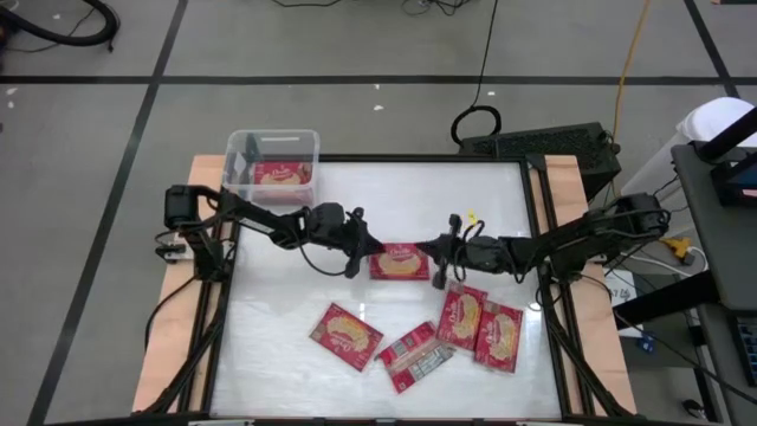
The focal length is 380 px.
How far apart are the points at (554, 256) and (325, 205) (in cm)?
56.4
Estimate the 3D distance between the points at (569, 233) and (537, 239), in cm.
7.2
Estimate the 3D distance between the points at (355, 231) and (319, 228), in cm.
8.3
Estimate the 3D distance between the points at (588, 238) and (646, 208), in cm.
10.7
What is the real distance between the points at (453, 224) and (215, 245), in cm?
57.7
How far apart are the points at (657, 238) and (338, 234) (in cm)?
64.5
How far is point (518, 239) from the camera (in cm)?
82.8
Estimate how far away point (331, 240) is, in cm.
91.3
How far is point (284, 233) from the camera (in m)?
0.842
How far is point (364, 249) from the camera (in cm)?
92.8
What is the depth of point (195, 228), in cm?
70.3
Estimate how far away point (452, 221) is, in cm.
90.2
